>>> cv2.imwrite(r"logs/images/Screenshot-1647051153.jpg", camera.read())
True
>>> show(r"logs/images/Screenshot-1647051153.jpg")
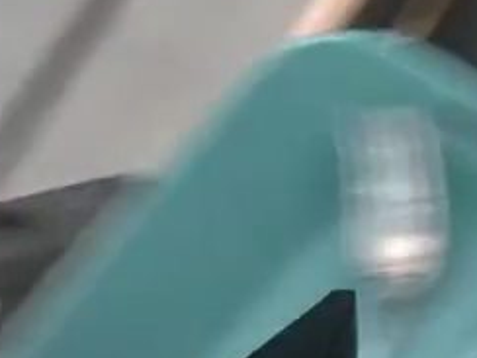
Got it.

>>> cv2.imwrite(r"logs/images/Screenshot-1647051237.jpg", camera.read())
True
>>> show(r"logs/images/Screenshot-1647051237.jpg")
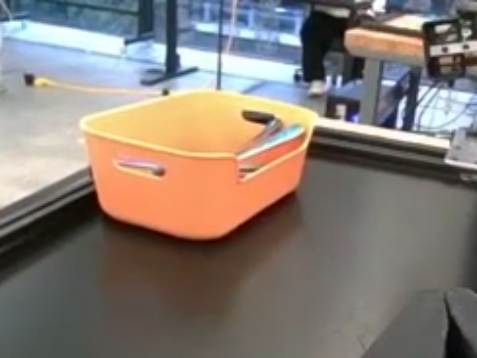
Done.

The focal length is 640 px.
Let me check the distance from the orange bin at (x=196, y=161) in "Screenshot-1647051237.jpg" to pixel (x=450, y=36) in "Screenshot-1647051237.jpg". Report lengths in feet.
0.9 ft.

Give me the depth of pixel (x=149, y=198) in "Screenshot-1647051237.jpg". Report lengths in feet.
1.7 ft.

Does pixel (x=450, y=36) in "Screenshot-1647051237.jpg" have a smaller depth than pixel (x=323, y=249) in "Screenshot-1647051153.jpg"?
No.

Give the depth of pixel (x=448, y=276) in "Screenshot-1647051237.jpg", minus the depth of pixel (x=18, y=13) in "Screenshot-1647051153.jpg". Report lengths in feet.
-4.4 ft.

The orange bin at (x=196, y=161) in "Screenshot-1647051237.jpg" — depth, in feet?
1.6 ft.

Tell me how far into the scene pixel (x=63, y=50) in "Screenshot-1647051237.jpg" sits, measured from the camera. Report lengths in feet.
16.3 ft.

